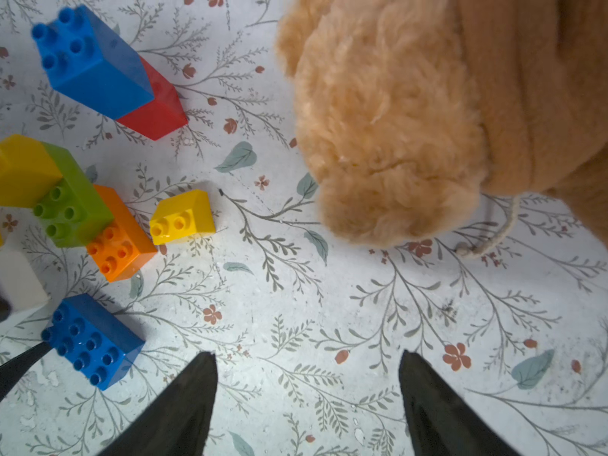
Query: Find the gripper displacement, left-right and up-down in the camera view, that aligns it with the green block seen at (73, 213). (Unit: cm)
Result: left by 15.9 and up by 1.7
Query: Going 19 cm along the direction the fingers point: short of the green block seen at (73, 213) still?
Result: no
